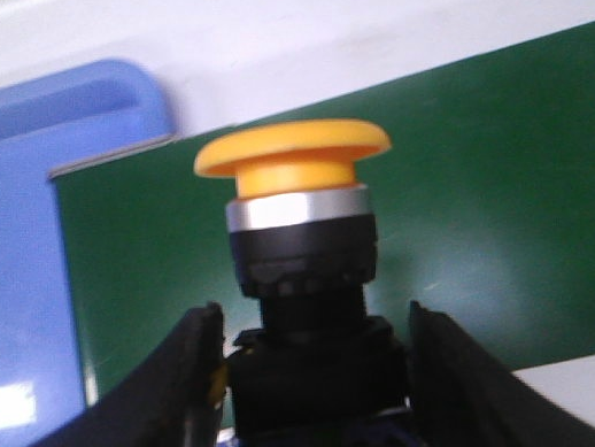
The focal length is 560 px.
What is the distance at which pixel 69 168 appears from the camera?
0.313 m

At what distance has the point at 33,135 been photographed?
401 millimetres

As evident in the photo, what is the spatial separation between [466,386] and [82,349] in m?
0.247

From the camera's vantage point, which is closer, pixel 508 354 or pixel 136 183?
pixel 508 354

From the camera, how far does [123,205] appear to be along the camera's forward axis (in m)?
0.301

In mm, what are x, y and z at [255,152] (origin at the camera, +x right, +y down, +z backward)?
(-8, -14, -108)

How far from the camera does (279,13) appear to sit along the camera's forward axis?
0.379 m

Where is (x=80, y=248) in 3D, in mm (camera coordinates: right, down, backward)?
(-114, 13, -302)

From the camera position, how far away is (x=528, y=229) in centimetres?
24.9

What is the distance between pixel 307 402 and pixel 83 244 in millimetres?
230

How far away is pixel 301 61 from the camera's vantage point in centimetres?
36.6

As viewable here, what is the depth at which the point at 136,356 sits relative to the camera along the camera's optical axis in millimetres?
282

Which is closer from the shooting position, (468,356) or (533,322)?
(468,356)

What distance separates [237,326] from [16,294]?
0.193m

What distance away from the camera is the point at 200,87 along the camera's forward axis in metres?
0.379

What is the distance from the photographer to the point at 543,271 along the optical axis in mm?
244

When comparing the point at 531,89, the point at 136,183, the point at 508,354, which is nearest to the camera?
the point at 508,354

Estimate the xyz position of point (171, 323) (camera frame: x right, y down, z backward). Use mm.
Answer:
(-62, 49, -281)

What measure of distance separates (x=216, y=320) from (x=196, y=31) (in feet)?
1.036

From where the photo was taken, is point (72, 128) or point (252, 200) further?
point (72, 128)

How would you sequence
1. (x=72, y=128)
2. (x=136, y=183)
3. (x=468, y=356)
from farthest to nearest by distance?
(x=72, y=128) → (x=136, y=183) → (x=468, y=356)

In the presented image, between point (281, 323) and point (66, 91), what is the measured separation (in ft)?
1.036

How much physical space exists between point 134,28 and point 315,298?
353 mm
